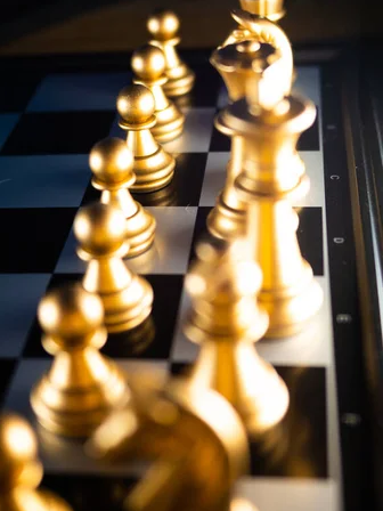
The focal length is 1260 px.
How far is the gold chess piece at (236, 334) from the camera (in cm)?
28.5
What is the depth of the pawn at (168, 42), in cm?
46.5
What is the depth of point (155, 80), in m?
0.425
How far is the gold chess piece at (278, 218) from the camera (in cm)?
31.6
